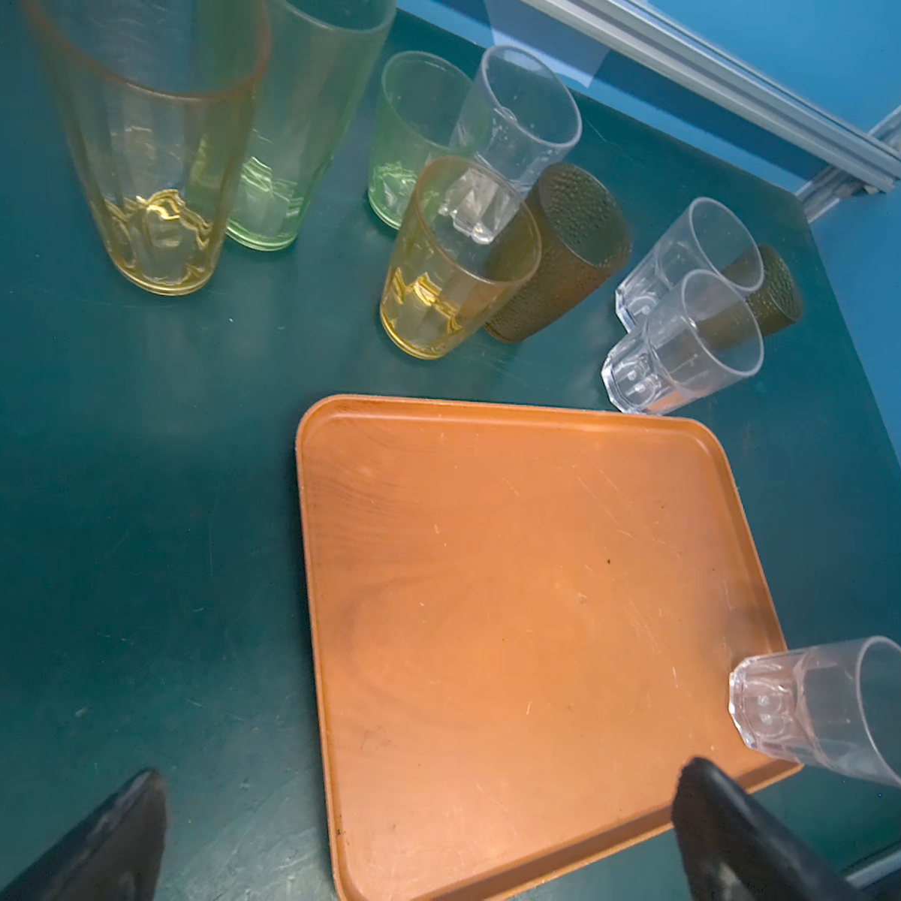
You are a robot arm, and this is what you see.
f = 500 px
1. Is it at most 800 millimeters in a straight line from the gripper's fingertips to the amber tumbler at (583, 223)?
yes
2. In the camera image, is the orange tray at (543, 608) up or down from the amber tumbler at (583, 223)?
down
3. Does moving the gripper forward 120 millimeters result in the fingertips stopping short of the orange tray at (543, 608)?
yes
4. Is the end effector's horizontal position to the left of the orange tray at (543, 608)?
yes
